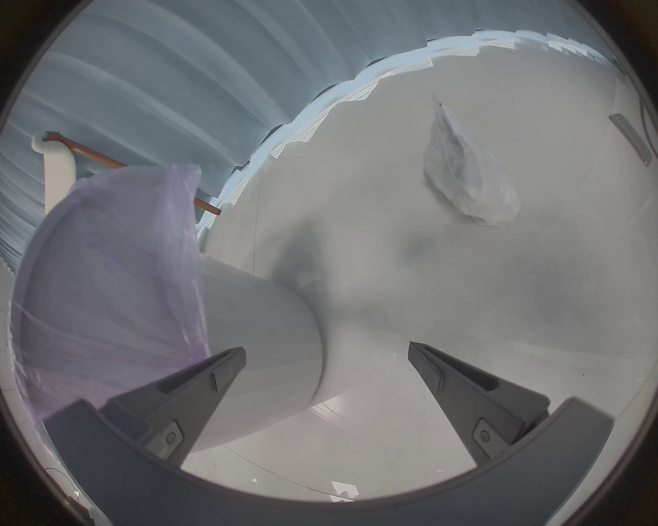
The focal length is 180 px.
Operator: Measure the point at (343,344) to the point at (350,366), straight line. In metres, please.
Robot: approx 0.025 m
Operator: The point at (218,225) to the point at (282,255), how far in metres?
Robot: Estimated: 0.432 m.
Operator: distance from the point at (284,118) to the point at (306,392) in metres?
Robot: Around 0.601 m, point to point.
Operator: How far does the camera sit from the point at (306,392) in metres?
Robot: About 0.165 m from the camera.
Operator: Farther one, the point at (282,255) or the point at (218,225)?
Robot: Probably the point at (218,225).
Operator: At what distance from the camera does the point at (343,344) appear in metres?
Robot: Around 0.185 m.
Operator: From the viewpoint of this shot, is the point at (350,366) under 0.1 m away? Answer yes or no.
Robot: no
